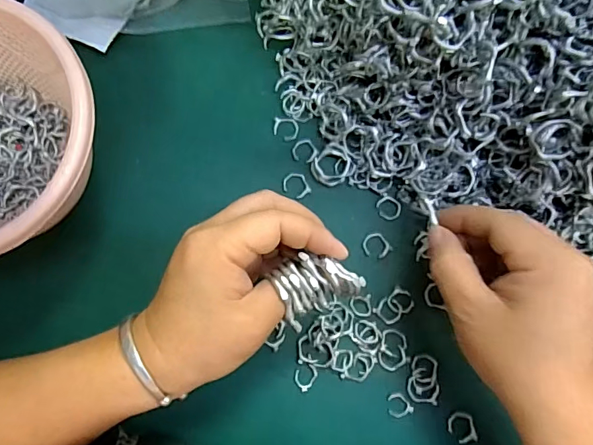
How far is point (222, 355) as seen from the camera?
21.5 centimetres

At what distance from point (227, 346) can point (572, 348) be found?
0.511 feet

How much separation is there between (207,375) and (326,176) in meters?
0.162

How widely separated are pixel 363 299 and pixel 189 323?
143 mm

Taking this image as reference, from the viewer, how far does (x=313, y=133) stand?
13.05 inches

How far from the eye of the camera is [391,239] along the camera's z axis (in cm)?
32.4

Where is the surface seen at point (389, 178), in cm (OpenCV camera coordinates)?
(6.3, -3.0, 32.6)

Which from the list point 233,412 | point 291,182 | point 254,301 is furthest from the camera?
point 291,182

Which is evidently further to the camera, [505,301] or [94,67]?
[94,67]

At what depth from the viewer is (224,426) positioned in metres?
0.292

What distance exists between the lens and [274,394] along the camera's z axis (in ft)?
0.977

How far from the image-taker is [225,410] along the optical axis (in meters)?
0.292

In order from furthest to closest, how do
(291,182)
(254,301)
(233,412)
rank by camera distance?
(291,182) > (233,412) > (254,301)

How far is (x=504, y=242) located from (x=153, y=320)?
18.0 cm

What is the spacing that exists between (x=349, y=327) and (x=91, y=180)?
0.204 metres

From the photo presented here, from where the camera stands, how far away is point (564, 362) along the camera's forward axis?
0.220 metres

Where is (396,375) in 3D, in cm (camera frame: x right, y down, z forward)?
(6.4, 10.1, 31.0)

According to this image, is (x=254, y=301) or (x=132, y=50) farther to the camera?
(x=132, y=50)

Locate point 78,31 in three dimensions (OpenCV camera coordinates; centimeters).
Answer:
(-15.4, -13.5, 30.6)

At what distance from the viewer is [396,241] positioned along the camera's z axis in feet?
1.064

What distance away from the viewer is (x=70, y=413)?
0.677 feet

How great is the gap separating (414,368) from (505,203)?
124 millimetres
